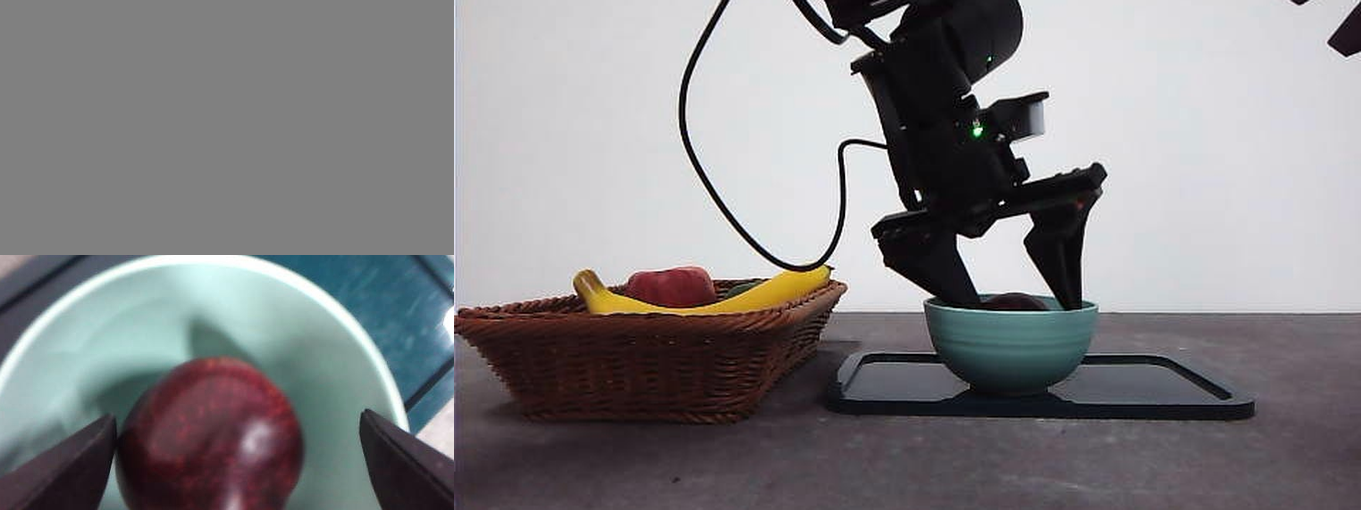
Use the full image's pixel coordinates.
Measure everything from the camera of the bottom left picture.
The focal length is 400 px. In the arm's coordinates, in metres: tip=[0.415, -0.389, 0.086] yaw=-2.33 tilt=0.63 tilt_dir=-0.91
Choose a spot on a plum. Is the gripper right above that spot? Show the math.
Plum: pixel (209, 447)
Spot straight below the gripper: (243, 423)
Offset right in the picture ≈ -0.010 m
Offset up in the picture ≈ -0.007 m
Picture right, in the arm's axes = (cos(yaw), sin(yaw)) = (cos(-2.33), sin(-2.33)) = (-0.688, -0.725)
Picture up, in the arm's axes = (-sin(yaw), cos(yaw)) = (0.725, -0.688)
Move = offset right × picture right + offset up × picture up = -0.010 × (-0.688, -0.725) + (-0.007) × (0.725, -0.688) = (0.002, 0.012) m
New position = tip + move = (0.415, -0.389) + (0.002, 0.012) = (0.417, -0.377) m
Length of the move = √(0.002² + 0.012²) = 0.012 m
Lined up (within 0.02 m)? 0.012 < 0.02, so yes
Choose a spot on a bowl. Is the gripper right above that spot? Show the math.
Bowl: pixel (323, 344)
Spot straight below the gripper: (243, 423)
Offset right in the picture ≈ 0.028 m
Offset up in the picture ≈ 0.027 m
Picture right, in the arm's axes = (cos(yaw), sin(yaw)) = (cos(-2.33), sin(-2.33)) = (-0.688, -0.725)
Picture up, in the arm's axes = (-sin(yaw), cos(yaw)) = (0.725, -0.688)
Move = offset right × picture right + offset up × picture up = 0.028 × (-0.688, -0.725) + 0.027 × (0.725, -0.688) = (0.000, -0.039) m
New position = tip + move = (0.415, -0.389) + (0.000, -0.039) = (0.415, -0.428) m
Length of the move = √(0.000² + (-0.039)²) = 0.039 m
Lined up (within 0.02 m)? 0.039 ≥ 0.02, so no
